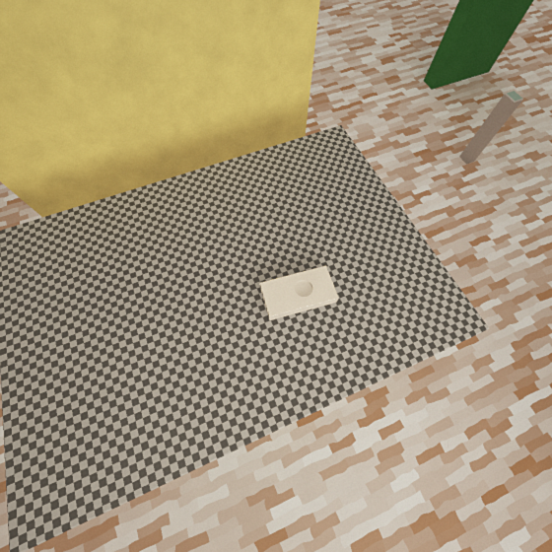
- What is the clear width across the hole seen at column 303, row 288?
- 3 cm
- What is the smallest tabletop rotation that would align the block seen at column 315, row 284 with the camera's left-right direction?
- 16°
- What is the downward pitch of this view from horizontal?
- 66°
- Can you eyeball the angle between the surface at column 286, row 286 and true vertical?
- 90°
